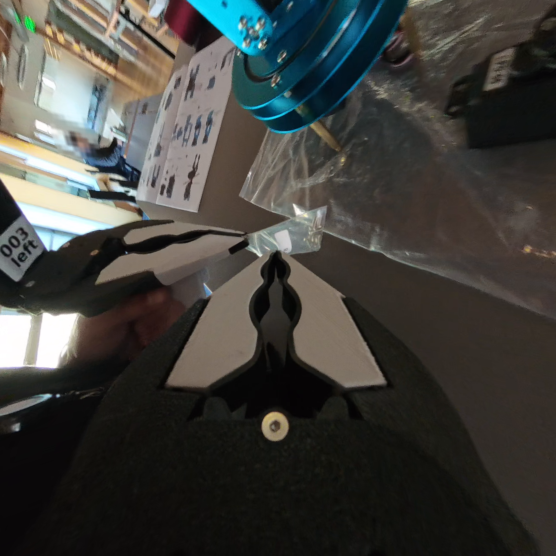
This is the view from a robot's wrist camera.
More than 9 inches between the camera and the illustrated instruction sheet at (183, 135)? Answer: Yes.
From this vantage point, how far off is the surface at (4, 448)? (Unit: inches) Answer in a sentence. Answer: The camera is 6.6 inches from the surface at (4, 448).
The surface at (511, 392) closer than 3 inches to the lens? Answer: No.
